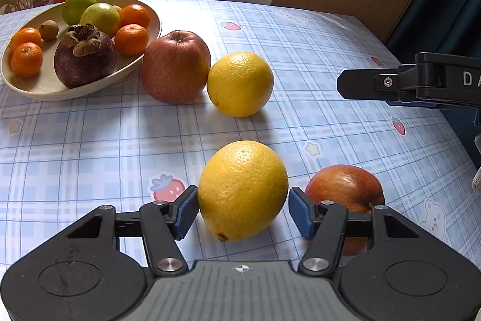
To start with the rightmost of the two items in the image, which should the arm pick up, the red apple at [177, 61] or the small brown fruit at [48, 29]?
The red apple
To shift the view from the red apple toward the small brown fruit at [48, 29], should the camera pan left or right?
Left
